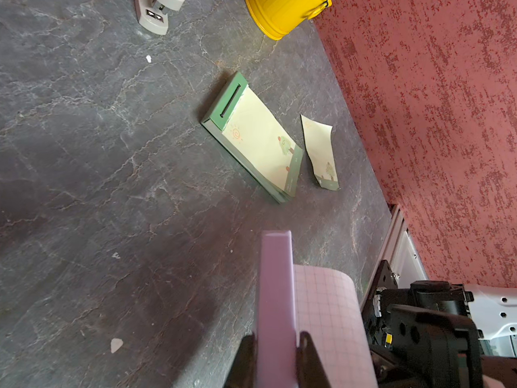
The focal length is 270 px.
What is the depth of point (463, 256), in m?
0.702
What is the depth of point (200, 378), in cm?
23.7
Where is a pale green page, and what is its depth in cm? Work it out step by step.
Location: (255, 132)
Edges: (234, 109), (289, 166)
Size in pixels = sqrt((289 - 234)**2 + (166 - 109)**2) = 79 px
Real size ~ 10.3 cm
Distance from the camera = focal length * real size / size in pixels = 270 * 10.3 / 79 = 35.2 cm
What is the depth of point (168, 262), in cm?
24.1
